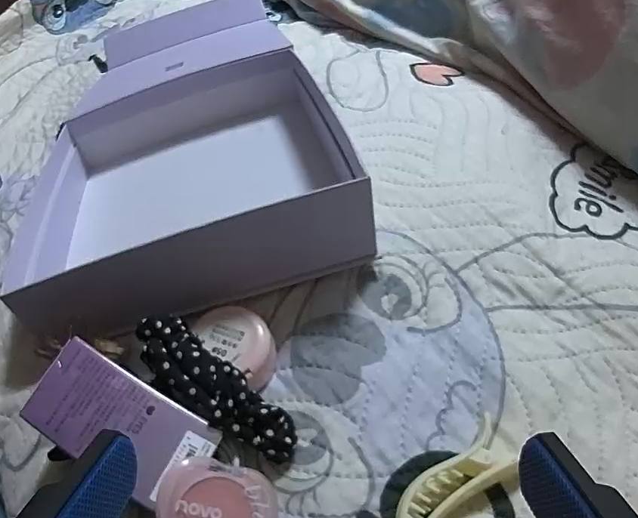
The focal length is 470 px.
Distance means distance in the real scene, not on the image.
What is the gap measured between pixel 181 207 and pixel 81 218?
97 mm

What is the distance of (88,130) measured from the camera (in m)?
0.383

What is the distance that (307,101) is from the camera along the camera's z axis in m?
0.384

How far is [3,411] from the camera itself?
0.227 metres

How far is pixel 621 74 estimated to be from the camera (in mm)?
289

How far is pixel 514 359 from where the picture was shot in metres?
0.236

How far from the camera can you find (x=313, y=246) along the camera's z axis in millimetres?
256

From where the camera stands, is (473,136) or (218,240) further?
(473,136)

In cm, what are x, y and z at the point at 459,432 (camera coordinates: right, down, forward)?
(7.1, 8.6, 21.5)

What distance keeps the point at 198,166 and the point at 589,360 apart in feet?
1.053

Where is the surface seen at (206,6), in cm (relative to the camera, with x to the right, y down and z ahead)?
(-15.2, -34.5, 55.4)

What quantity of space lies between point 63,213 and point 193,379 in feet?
0.698

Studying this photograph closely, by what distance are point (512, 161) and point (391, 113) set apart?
112 millimetres

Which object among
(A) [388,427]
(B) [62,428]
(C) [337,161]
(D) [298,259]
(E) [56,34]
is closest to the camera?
(B) [62,428]

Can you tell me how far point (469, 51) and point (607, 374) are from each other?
0.355 m

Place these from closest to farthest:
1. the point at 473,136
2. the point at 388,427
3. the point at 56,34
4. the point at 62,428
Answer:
the point at 62,428
the point at 388,427
the point at 473,136
the point at 56,34

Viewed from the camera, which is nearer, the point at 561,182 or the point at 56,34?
the point at 561,182

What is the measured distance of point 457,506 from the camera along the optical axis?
0.613 feet

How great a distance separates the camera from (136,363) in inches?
9.92

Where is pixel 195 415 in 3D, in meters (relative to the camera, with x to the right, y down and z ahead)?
(-0.058, 0.072, 0.202)

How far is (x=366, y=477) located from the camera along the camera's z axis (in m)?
0.201

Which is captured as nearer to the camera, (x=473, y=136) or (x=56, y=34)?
(x=473, y=136)

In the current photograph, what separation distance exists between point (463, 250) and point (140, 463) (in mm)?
224
